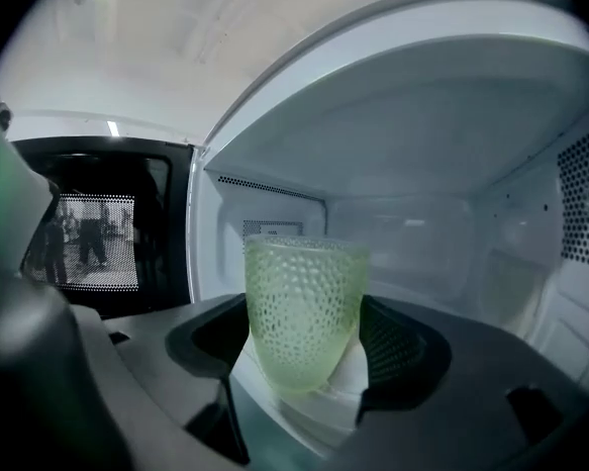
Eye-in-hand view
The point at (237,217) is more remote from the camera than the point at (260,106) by 0.13 m.
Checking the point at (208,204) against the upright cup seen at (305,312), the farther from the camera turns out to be the point at (208,204).
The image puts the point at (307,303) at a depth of 0.07 m.
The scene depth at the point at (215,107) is 2.00 m.
